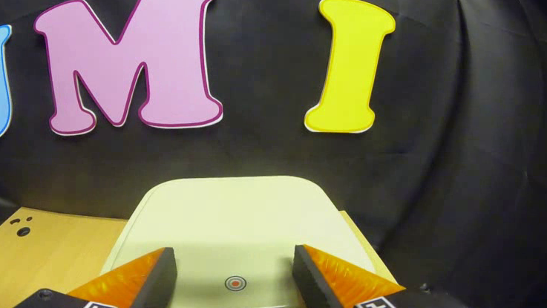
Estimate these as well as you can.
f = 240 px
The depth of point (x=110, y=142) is 0.37 m.
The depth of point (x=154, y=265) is 0.11 m.
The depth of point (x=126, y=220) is 0.55 m.
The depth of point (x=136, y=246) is 0.15 m.
